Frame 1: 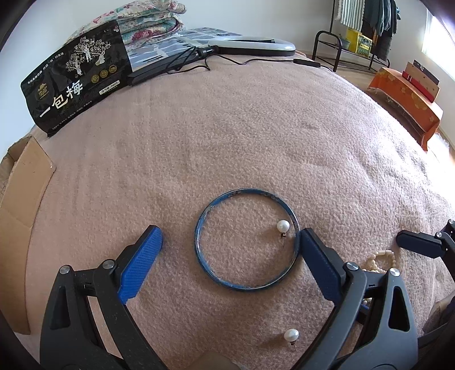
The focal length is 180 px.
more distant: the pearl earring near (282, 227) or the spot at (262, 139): the spot at (262, 139)
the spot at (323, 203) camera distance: 12.0 centimetres
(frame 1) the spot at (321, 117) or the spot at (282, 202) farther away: the spot at (321, 117)
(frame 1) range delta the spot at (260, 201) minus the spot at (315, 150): -2.8 centimetres
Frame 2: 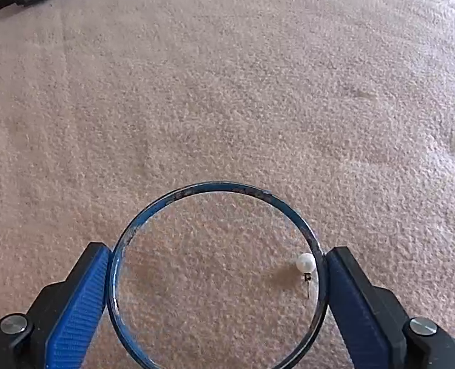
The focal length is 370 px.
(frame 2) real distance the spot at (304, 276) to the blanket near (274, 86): 12.0 centimetres
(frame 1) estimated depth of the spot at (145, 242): 8.7 centimetres
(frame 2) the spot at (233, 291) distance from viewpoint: 14.4 centimetres
